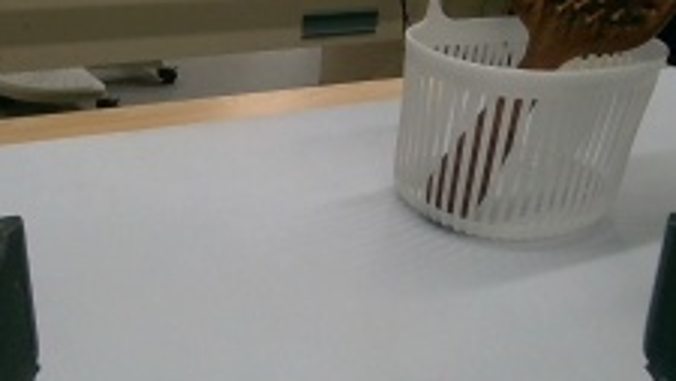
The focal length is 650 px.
The spot at pixel [476, 1] has a depth from the camera of 1.75 m.
The estimated depth of the spot at pixel [187, 85] from the camera is 2.14 m.
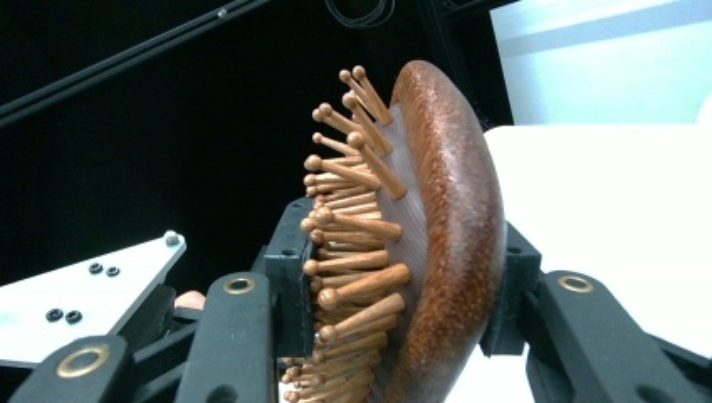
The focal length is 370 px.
The spot at pixel [115, 118] has a depth from the camera of 1.00 m.
The estimated depth of the spot at pixel [204, 383] from the camera is 0.05 m.
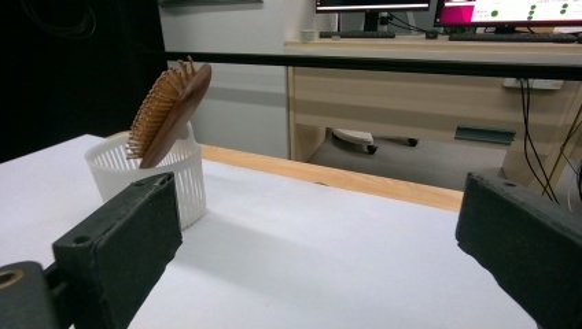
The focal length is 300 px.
The spot at pixel [271, 267] has a depth from the camera of 0.31 m.
The estimated depth of the spot at pixel [131, 85] from the camera is 1.51 m.
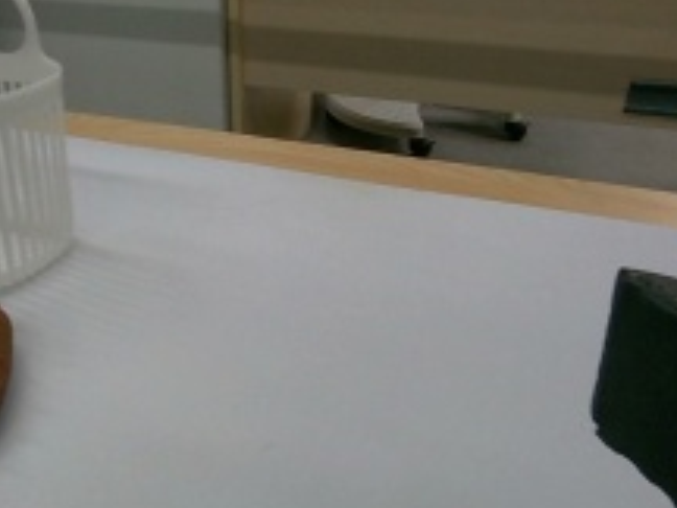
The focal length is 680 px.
The spot at pixel [145, 86] has a depth from the camera of 1.54 m.
The estimated depth of the spot at pixel [443, 500] from the camera is 0.22 m.
